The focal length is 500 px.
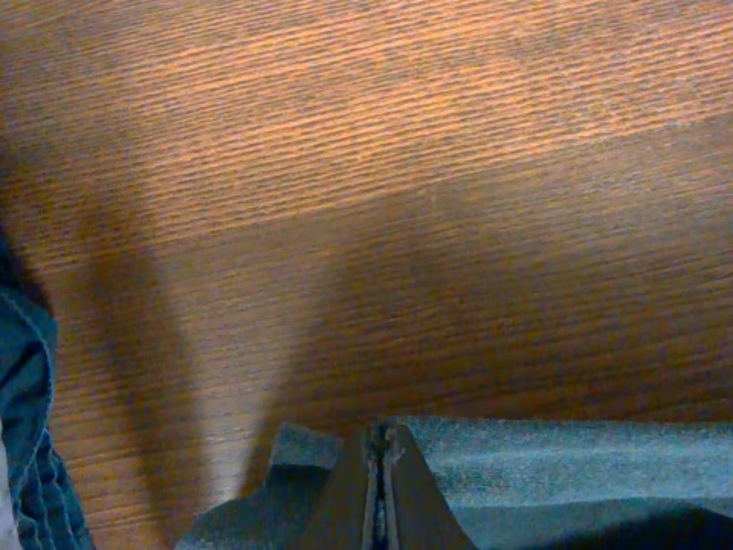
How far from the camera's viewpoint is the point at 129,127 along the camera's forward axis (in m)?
0.186

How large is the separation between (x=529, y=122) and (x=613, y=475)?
130 millimetres

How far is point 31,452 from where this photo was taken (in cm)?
18.2

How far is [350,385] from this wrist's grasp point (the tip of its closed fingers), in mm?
91

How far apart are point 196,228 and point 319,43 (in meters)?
0.081

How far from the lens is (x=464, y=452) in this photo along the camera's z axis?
0.572 feet

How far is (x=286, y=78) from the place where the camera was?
17.9cm

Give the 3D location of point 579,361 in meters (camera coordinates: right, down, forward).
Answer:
(0.077, 0.031, 0.176)

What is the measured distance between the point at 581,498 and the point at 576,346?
0.184 ft

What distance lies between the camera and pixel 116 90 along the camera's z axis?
0.186 meters

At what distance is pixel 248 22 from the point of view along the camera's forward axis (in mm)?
179

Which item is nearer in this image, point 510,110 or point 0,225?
point 510,110

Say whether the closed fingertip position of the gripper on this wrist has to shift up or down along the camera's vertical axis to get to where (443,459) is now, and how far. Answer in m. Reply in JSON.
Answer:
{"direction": "down", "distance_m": 0.031}

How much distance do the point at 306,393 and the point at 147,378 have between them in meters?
0.062

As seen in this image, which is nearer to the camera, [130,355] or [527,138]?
[527,138]

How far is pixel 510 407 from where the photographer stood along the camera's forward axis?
0.180 meters

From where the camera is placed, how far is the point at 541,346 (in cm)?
17.7

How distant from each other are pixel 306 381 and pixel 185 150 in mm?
96

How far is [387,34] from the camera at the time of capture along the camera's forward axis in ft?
0.573

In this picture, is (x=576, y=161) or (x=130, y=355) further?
(x=130, y=355)

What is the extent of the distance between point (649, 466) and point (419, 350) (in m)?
0.092

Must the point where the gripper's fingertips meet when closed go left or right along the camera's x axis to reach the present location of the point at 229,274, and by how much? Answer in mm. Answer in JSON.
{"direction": "left", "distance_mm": 54}

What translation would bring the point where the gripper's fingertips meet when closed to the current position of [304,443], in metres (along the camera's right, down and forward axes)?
(-0.025, 0.027, 0.085)

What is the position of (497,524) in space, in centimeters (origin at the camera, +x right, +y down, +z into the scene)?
(4.9, 9.3, 18.2)

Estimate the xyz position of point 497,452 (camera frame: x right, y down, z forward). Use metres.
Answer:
(0.047, 0.063, 0.174)
